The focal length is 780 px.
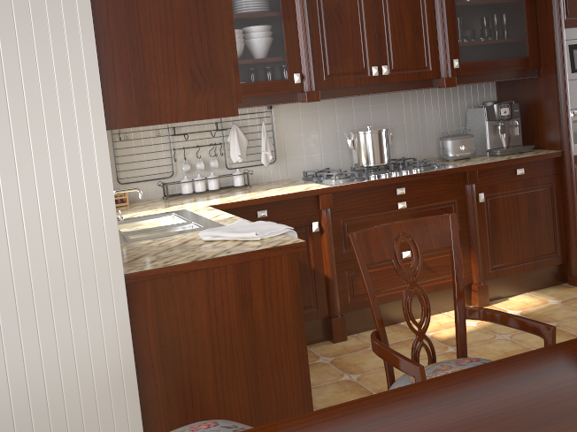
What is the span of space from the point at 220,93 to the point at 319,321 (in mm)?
1912

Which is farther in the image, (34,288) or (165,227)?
(165,227)

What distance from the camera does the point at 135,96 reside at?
2.42 m

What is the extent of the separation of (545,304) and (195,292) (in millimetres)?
2519

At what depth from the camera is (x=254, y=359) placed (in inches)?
104

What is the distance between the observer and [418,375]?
176 centimetres

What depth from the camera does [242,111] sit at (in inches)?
174

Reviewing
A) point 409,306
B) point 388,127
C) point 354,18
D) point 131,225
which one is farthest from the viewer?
point 388,127

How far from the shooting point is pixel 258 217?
3.91 m

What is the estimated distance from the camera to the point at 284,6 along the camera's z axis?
3.96 meters

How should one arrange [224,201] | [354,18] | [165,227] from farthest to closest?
[354,18] → [224,201] → [165,227]

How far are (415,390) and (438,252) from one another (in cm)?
295

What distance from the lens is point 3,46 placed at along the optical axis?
80.4 inches

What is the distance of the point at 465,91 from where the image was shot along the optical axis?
16.3ft

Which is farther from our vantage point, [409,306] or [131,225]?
[131,225]

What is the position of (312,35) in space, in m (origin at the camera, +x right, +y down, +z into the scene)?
(0.13, -0.95, 4.04)

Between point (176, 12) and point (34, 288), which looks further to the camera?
point (176, 12)

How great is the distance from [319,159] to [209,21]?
2.22m

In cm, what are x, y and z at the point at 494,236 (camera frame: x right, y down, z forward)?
(118, 12, 445)

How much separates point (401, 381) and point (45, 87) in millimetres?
1229

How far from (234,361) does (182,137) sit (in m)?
1.98

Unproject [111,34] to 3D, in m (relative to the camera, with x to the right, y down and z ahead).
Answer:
(-0.54, -0.55, 2.37)

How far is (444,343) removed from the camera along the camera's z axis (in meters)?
3.92
